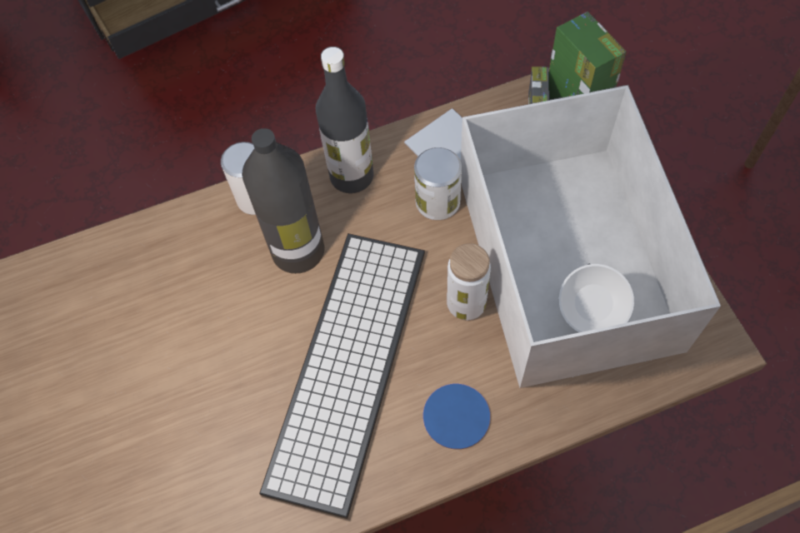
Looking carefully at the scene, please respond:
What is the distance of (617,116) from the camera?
135.5 cm

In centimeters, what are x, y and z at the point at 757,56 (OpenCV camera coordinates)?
(108.9, -64.2, 257.6)

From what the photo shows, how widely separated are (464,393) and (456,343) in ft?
0.269

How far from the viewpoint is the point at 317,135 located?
250.5 cm

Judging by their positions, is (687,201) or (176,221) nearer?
(176,221)

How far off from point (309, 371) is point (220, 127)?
144.6 centimetres

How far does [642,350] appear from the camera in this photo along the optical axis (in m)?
1.220

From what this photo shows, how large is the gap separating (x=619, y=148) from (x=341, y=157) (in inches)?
17.81

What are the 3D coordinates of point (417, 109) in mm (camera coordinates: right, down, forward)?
(54, -471, 2534)

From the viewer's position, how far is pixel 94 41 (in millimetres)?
2706

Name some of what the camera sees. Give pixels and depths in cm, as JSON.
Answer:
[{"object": "keyboard", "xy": [343, 377], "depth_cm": 126.0}, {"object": "bowl", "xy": [596, 298], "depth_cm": 127.2}]

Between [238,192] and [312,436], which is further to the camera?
[238,192]

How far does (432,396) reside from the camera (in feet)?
4.115

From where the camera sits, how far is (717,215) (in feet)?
7.647

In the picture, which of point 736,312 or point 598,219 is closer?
point 598,219

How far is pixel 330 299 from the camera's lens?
132.2 cm

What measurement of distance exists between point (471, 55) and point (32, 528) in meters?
1.907

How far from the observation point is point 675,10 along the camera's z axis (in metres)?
2.671
